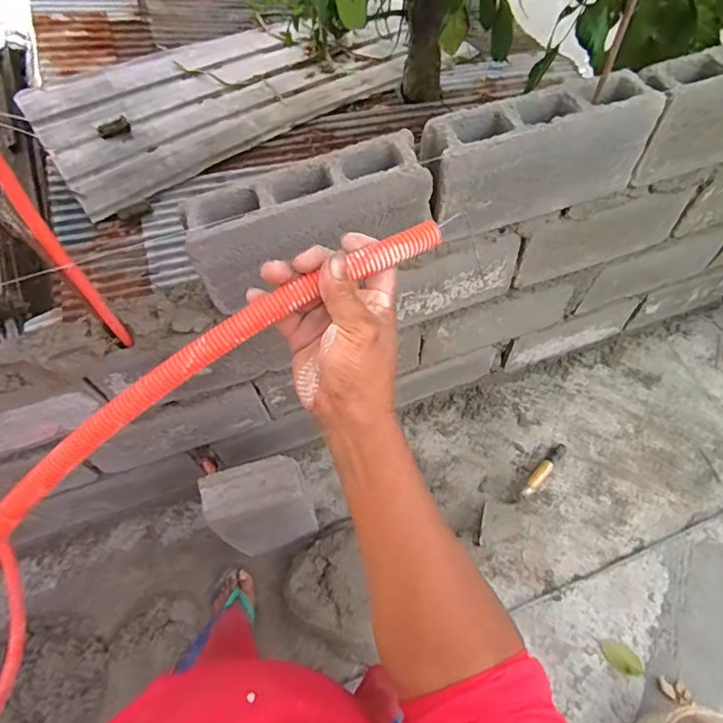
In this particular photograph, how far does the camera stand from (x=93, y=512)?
1.504 meters

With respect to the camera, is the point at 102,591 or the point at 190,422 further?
the point at 102,591

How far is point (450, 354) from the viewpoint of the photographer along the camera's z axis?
1376 mm

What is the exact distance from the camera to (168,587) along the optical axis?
137.4cm

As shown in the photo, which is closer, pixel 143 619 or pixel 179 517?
pixel 143 619

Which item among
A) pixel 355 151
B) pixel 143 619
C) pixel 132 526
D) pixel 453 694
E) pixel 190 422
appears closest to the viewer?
pixel 453 694

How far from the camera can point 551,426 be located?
1.541 meters

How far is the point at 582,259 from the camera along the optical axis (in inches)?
46.83

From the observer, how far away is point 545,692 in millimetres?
333

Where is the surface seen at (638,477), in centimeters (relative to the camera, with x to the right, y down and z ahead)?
(78.2, 32.7, 146.8)

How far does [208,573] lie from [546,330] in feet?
3.793

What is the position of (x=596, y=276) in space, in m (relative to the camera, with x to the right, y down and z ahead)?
(0.594, -0.217, 1.302)

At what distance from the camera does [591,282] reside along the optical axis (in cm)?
131.9

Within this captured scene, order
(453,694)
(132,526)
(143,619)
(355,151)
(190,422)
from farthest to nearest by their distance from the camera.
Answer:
1. (132,526)
2. (143,619)
3. (190,422)
4. (355,151)
5. (453,694)

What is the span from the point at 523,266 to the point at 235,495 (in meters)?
0.793

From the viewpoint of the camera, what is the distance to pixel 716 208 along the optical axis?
1224 mm

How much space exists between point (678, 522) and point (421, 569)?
1.372 meters

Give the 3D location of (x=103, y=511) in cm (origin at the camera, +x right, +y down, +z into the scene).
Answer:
(-74.9, 43.4, 150.8)

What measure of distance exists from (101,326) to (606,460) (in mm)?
1341

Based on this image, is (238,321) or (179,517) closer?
(238,321)

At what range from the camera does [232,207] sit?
0.808m

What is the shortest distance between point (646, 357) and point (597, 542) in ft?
2.103

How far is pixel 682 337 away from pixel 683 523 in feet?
2.065
